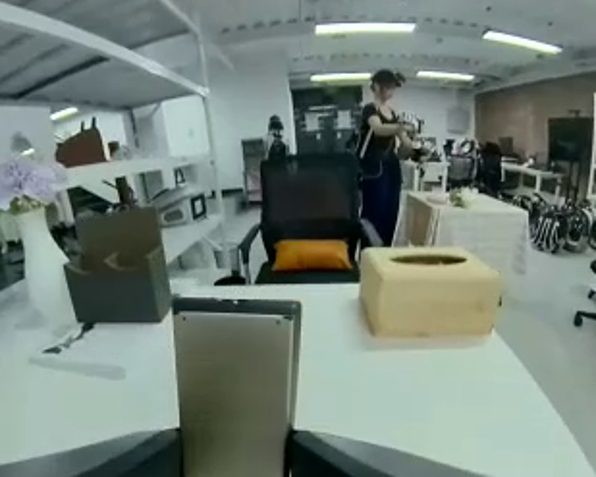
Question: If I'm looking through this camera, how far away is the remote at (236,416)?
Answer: Close to 9.0 centimetres.

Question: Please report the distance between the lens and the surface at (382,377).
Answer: It's 29.5 centimetres away.

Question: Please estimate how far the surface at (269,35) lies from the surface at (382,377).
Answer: I'd say 470.0 centimetres.

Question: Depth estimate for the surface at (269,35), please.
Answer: 386.5 centimetres from the camera.

